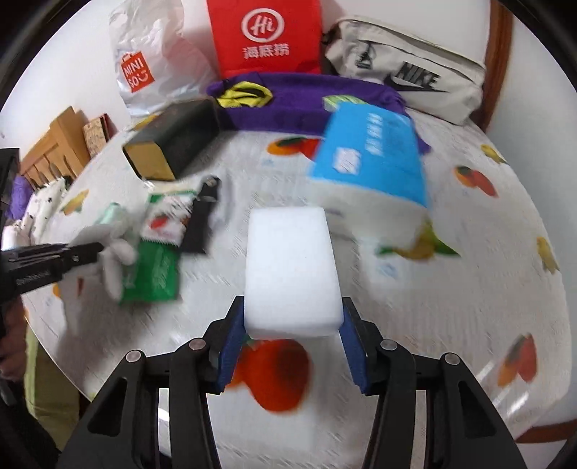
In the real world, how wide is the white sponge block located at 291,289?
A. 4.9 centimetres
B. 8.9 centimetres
A. 4.9 centimetres
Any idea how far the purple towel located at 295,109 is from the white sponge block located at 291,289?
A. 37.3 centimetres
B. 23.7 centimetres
B. 23.7 centimetres
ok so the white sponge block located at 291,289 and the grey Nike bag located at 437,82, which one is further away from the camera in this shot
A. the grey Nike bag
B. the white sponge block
A. the grey Nike bag
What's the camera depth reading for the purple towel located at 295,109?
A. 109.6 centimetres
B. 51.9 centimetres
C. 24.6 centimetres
C. 24.6 centimetres
